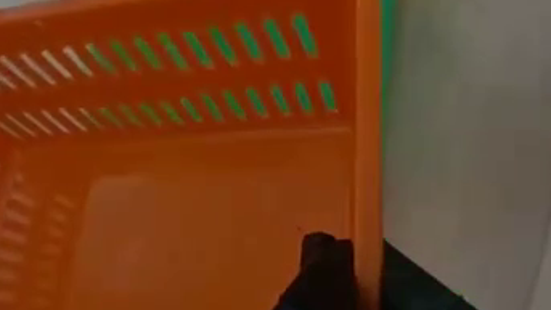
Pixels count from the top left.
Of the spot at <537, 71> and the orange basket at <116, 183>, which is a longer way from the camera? spot at <537, 71>
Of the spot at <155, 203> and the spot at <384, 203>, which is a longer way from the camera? spot at <384, 203>
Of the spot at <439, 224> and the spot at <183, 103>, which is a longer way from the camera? spot at <439, 224>
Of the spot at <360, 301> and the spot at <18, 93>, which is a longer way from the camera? spot at <18, 93>
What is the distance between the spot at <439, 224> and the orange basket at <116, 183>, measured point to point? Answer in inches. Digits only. 6.7
